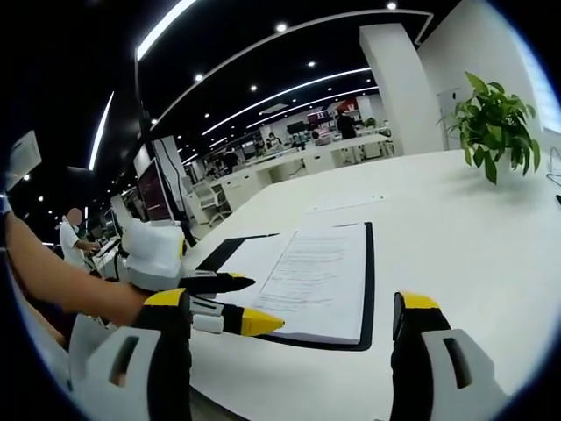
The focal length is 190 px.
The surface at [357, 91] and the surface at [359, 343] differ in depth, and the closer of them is the surface at [359, 343].
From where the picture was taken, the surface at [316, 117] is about 466.0 cm away.
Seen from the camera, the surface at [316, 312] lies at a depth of 24.0 cm.
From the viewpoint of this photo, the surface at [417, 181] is 54.1 cm away.
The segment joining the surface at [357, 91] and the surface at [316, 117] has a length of 221.5 cm.
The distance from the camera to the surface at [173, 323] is 9.0 cm.
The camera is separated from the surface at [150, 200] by 62.8 cm.
